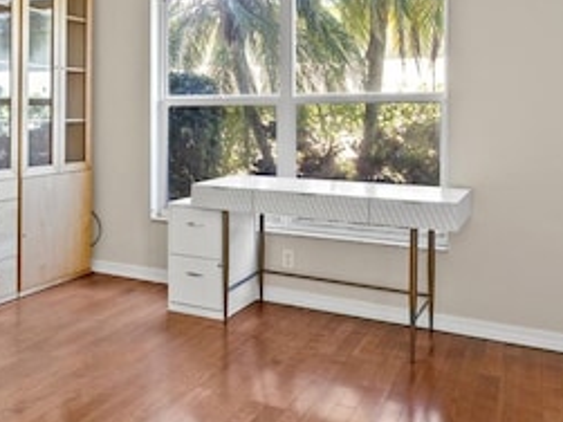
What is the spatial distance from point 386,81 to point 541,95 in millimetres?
809

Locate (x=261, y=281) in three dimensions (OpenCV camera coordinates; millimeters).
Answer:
(-153, 424, 4290)

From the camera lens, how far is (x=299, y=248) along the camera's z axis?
13.7ft

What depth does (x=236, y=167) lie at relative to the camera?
4.45 m

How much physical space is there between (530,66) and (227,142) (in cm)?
187

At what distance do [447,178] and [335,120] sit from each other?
0.74 meters

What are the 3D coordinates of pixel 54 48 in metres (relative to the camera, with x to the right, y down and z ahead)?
(-1.53, -1.10, 4.17)

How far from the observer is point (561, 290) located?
3.65 meters

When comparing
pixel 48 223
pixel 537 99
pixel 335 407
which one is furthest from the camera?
pixel 48 223

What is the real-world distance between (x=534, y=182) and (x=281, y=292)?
61.8 inches

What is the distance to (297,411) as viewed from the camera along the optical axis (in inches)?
111

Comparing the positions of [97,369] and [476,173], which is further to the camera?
[476,173]

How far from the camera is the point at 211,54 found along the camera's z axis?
4382 mm

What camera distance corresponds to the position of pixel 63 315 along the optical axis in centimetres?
382

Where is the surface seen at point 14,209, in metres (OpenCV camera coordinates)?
(-1.68, 0.00, 3.96)

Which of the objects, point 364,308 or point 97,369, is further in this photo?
point 364,308

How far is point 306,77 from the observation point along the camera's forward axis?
4151 millimetres

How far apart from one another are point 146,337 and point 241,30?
2.06 meters

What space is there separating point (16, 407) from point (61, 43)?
2.51 metres

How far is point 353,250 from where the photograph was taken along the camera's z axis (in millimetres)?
4027

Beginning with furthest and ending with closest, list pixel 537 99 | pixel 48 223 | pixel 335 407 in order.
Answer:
1. pixel 48 223
2. pixel 537 99
3. pixel 335 407

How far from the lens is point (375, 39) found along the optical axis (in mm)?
3939
